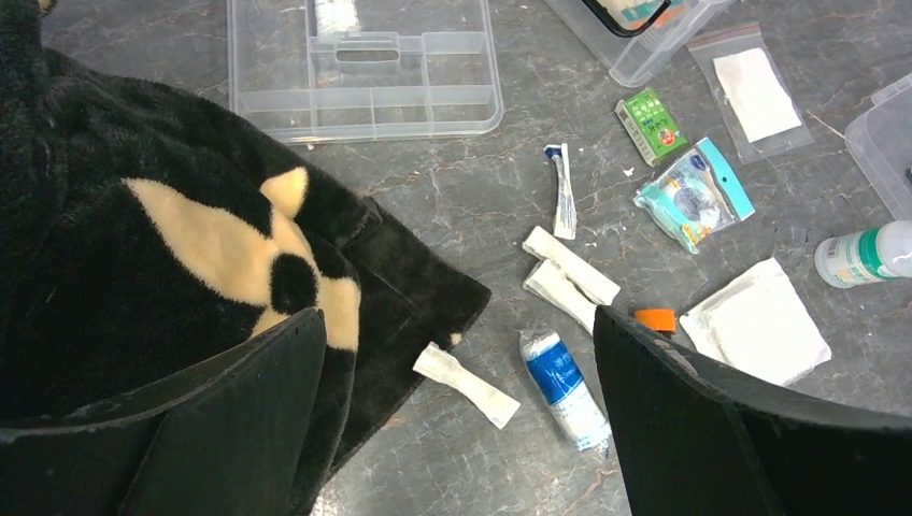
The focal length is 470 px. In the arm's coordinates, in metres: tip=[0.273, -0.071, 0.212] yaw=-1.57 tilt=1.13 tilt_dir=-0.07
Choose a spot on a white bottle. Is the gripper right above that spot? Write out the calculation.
White bottle: at (866, 257)
Where the gripper would land: (420, 350)
Error right in the image ≈ 0.355 m
Error up in the image ≈ 0.071 m
Image right, in the arm's axes = (cos(yaw), sin(yaw)) = (cos(-1.57), sin(-1.57)) = (0.001, -1.000)
Image up, in the arm's axes = (-sin(yaw), cos(yaw)) = (1.000, 0.001)
Move = error right * image right + error up * image up = 0.355 * (0.001, -1.000) + 0.071 * (1.000, 0.001) = (0.071, -0.355) m
Target = tip + move = (0.273, -0.071) + (0.071, -0.355) = (0.344, -0.426) m
Distance to move = sqrt(0.071^2 + (-0.355)^2) = 0.362 m
Lined up (within 0.02 m)? 0.362 >= 0.02, so no
